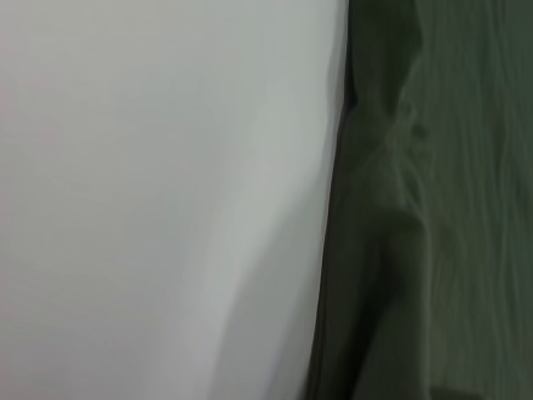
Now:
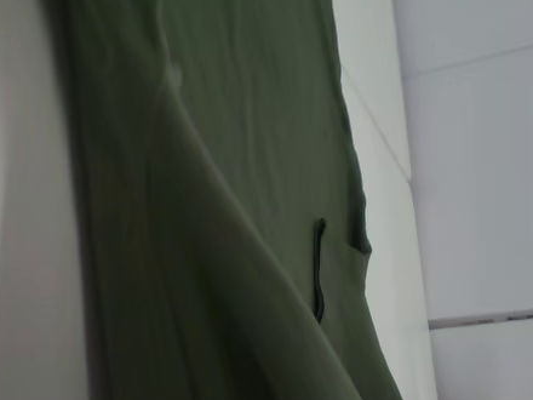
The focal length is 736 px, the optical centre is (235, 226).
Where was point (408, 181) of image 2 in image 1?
out of view
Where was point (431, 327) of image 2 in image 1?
out of view
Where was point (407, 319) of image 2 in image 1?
out of view
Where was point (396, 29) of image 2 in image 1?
out of view
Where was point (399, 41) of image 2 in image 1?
out of view
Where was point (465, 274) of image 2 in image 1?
out of view
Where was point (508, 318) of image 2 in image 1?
out of view
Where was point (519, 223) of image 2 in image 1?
out of view
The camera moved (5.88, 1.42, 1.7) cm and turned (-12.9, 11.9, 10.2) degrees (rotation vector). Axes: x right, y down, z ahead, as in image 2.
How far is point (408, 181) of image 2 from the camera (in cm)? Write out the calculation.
In image 1: out of view, so can't triangulate
Depth by eye ≈ 106.1 cm
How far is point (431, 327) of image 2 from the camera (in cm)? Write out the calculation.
In image 1: out of view, so can't triangulate
Depth by eye ≈ 100.5 cm
